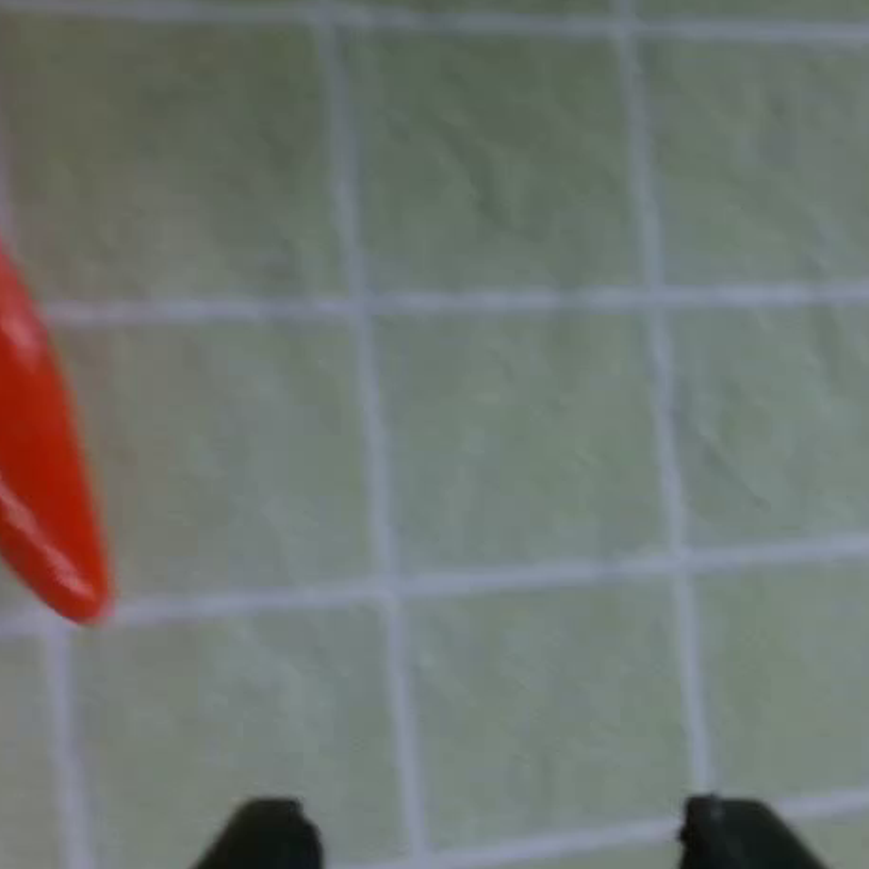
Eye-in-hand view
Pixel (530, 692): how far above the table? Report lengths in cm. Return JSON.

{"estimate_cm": 0.0}

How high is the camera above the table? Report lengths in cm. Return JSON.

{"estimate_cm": 23.2}

